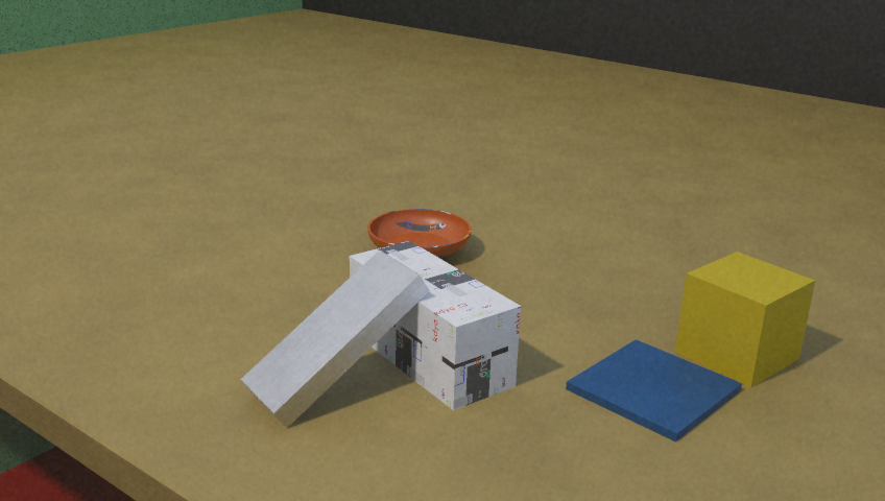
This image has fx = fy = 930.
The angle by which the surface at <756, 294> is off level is 1 deg.
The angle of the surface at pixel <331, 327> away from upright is 58 deg.
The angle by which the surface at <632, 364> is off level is 0 deg.
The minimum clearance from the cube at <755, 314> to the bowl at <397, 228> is 0.204 m.
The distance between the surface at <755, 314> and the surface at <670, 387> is 0.072 m.
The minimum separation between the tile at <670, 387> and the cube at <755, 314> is 0.009 m.
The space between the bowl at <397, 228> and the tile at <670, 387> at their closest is 0.181 m.
